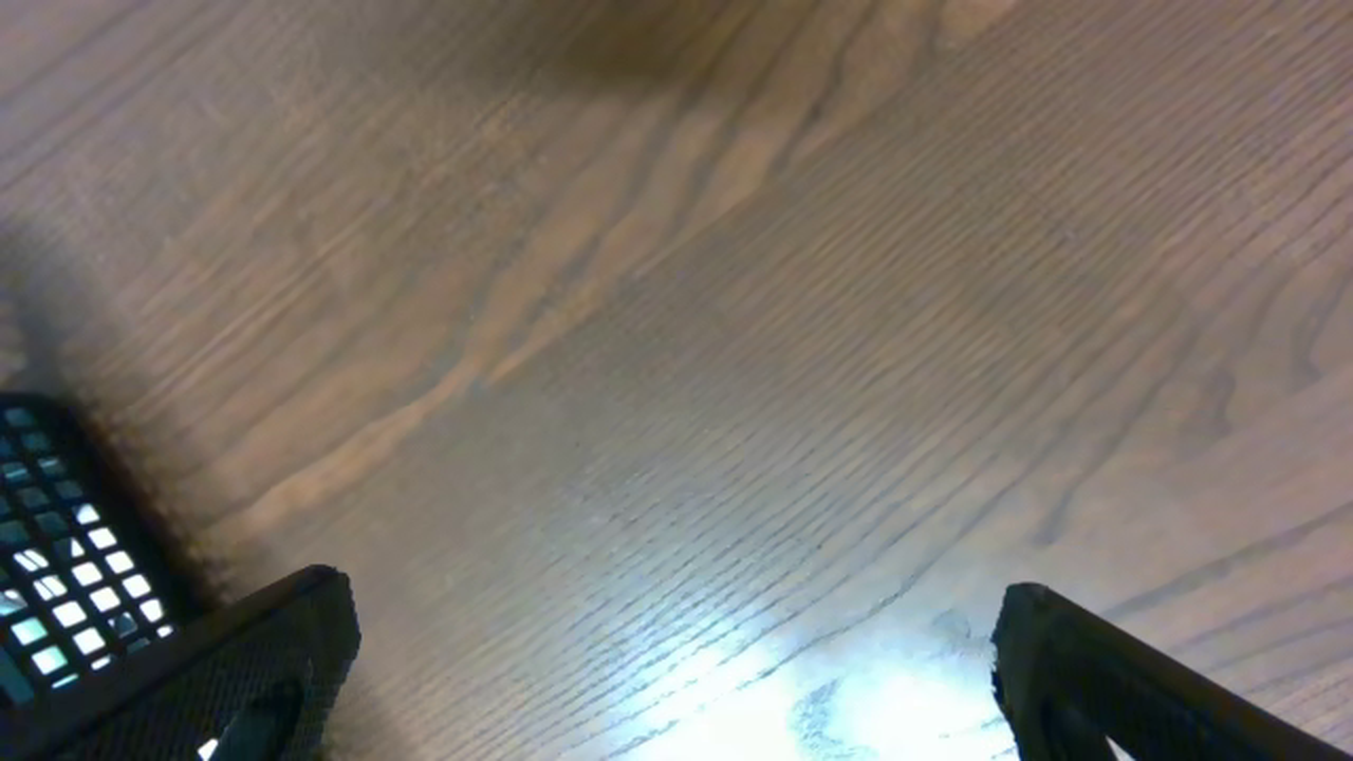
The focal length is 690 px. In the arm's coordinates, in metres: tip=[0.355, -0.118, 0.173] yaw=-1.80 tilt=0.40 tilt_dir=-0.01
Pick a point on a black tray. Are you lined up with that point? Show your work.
Black tray: at (51, 552)
Going straight down, the gripper lands at: (713, 445)
Gap right in the picture ≈ -0.251 m
Gap up in the picture ≈ -0.041 m
Picture right, in the arm's axes = (cos(yaw), sin(yaw)) = (cos(-1.80), sin(-1.80)) = (-0.227, -0.974)
Picture up, in the arm's axes = (-sin(yaw), cos(yaw)) = (0.974, -0.227)
Move = gap right × picture right + gap up × picture up = -0.251 × (-0.227, -0.974) + (-0.041) × (0.974, -0.227) = (0.017, 0.254) m
Goal = tip + move = (0.355, -0.118) + (0.017, 0.254) = (0.372, 0.136) m
Distance to move = √(0.017² + 0.254²) = 0.255 m
Lined up (within 0.02 m)? 0.255 ≥ 0.02, so no
